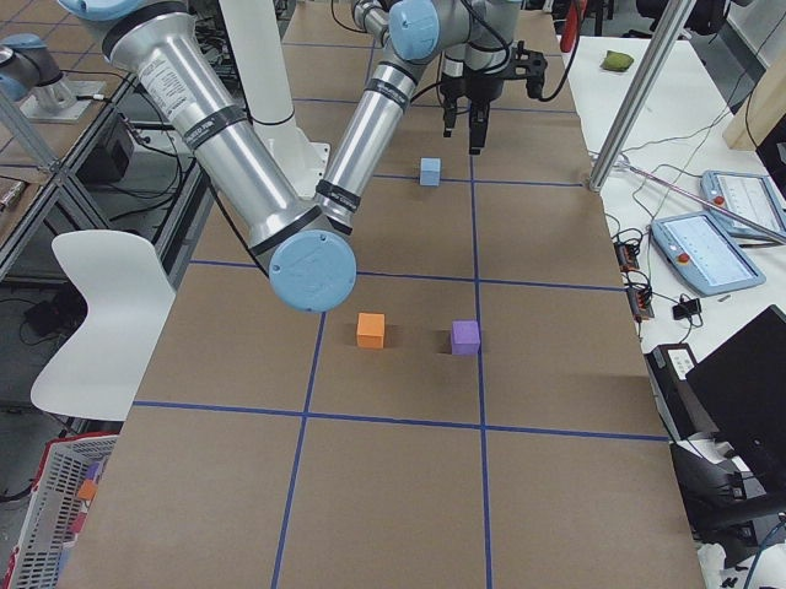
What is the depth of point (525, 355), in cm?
110.4
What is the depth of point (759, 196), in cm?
154.6
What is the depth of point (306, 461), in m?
0.960
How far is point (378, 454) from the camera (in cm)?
96.6
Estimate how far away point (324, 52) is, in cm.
190.8
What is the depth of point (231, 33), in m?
1.076
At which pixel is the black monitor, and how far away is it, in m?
(742, 385), 0.865 m
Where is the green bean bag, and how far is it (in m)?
(618, 61), 2.015 m
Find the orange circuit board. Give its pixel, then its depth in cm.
(640, 298), 127.6 cm
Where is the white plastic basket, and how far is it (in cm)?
(69, 470), 166.0 cm
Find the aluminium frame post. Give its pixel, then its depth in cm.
(673, 19), 101.4 cm
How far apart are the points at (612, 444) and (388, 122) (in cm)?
81.3
